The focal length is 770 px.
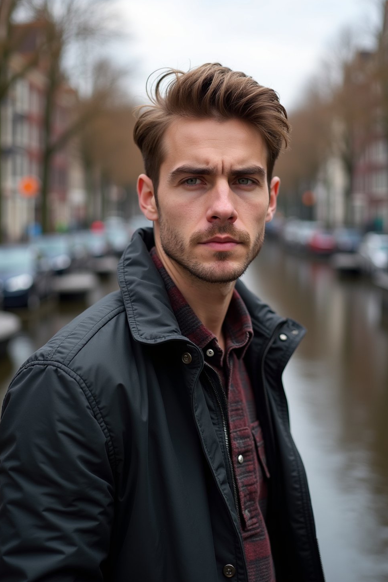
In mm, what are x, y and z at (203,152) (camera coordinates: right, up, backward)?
(26, 363, -2027)

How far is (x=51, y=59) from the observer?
26861mm

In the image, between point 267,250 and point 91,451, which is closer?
point 91,451

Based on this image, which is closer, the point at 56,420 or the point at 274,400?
the point at 56,420

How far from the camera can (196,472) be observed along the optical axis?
186 cm

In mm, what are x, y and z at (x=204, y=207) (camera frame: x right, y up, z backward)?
(28, 224, -2061)

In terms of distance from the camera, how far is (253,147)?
2.09 metres

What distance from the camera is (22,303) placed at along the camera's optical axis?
15.9 metres

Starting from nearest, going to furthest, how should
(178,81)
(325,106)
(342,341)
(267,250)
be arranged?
(178,81) < (342,341) < (325,106) < (267,250)

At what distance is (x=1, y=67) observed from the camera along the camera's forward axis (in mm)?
22464

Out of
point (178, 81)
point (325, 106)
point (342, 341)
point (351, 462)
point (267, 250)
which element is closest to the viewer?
point (178, 81)

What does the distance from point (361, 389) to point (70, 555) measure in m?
8.10

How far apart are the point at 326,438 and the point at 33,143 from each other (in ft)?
183

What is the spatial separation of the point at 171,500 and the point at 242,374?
62 centimetres

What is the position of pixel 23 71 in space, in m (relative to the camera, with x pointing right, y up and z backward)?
(-5.16, 6.65, -23.31)

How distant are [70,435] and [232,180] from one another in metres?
0.84

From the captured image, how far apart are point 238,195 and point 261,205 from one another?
0.09 meters

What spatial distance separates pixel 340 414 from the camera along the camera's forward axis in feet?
26.5

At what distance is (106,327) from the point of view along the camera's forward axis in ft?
6.09

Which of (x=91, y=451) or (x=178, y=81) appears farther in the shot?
(x=178, y=81)

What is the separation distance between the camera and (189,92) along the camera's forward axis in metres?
2.01

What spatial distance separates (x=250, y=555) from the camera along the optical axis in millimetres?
2030

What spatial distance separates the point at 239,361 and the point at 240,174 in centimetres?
59
